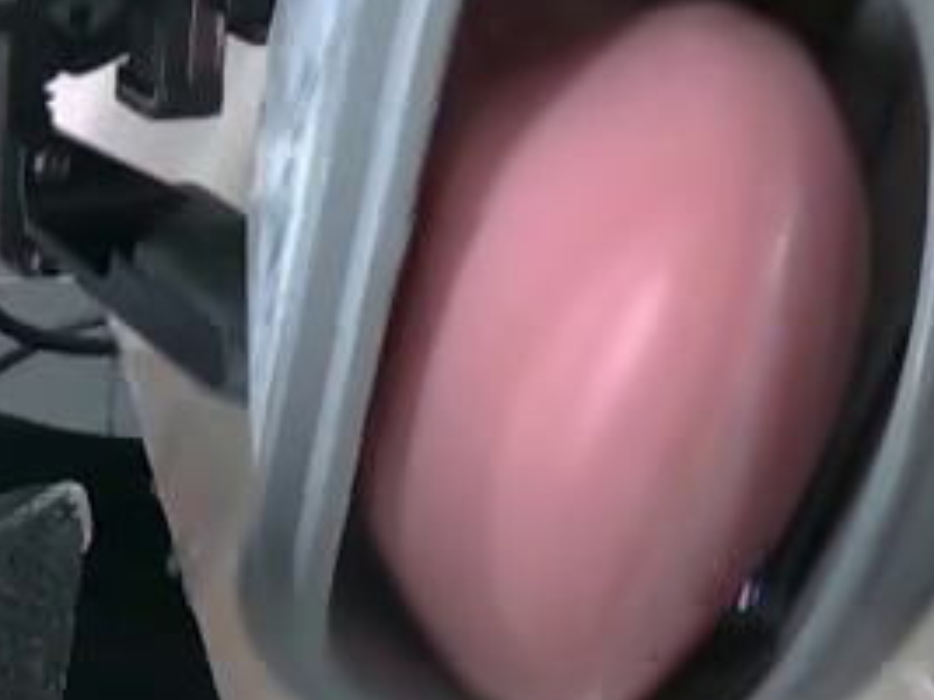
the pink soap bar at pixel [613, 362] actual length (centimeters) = 4.3
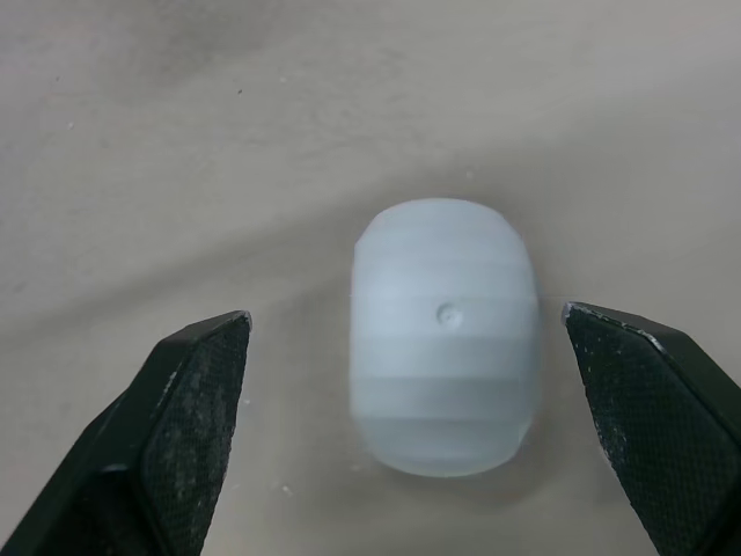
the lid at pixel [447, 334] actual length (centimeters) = 6.0
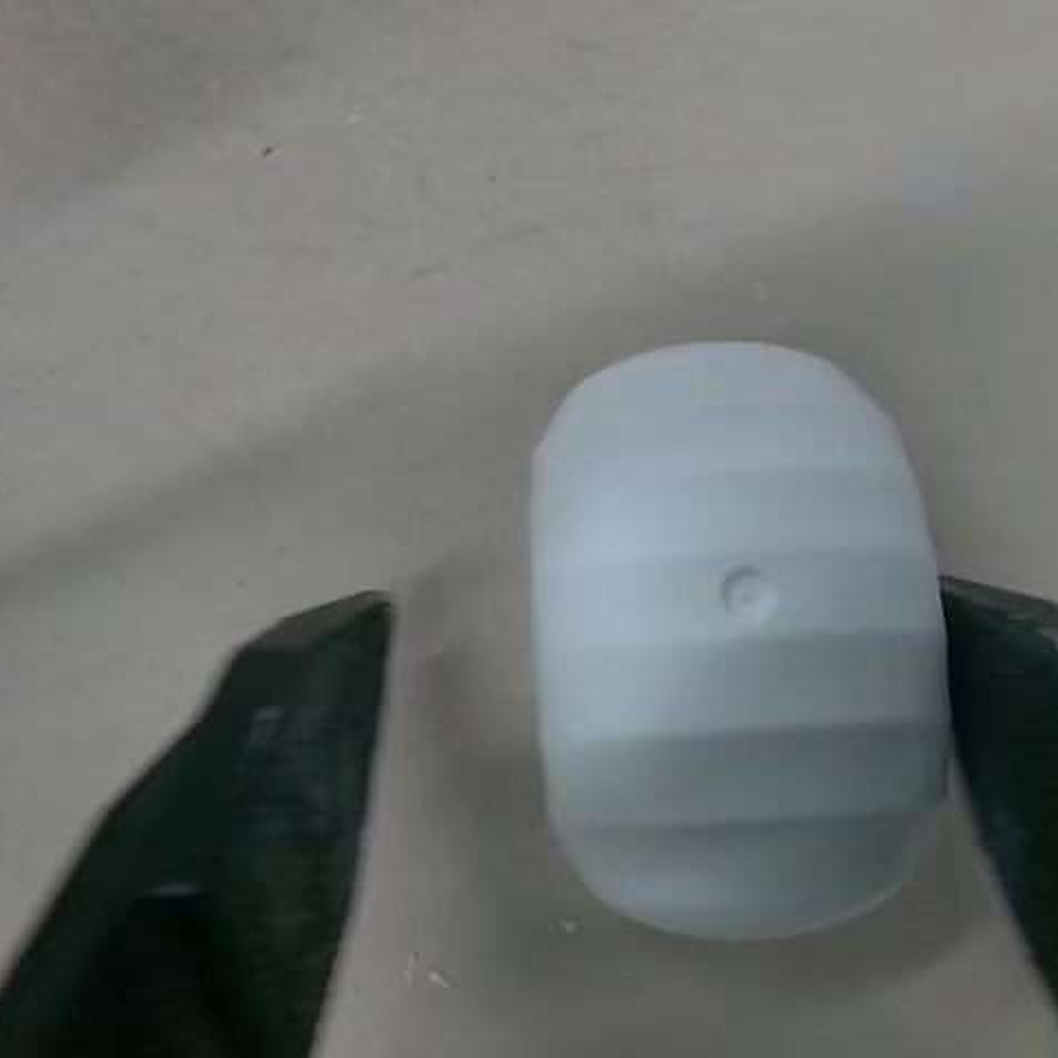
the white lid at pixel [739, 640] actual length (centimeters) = 6.3
